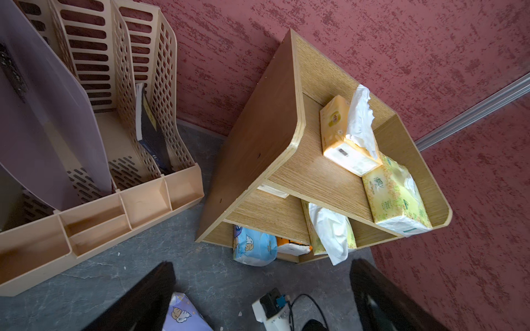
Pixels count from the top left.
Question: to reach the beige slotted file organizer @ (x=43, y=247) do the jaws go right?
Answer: no

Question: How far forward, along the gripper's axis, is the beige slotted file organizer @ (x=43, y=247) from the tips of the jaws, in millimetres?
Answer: approximately 148 millimetres

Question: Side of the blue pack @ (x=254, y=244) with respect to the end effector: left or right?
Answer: left

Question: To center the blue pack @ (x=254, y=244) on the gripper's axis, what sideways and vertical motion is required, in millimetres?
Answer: left 20 millimetres, down 289 millimetres

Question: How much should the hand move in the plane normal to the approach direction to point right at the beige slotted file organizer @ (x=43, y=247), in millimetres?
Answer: left 356 millimetres, down 160 millimetres

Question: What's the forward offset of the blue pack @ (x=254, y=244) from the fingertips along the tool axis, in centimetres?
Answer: approximately 26.8 centimetres

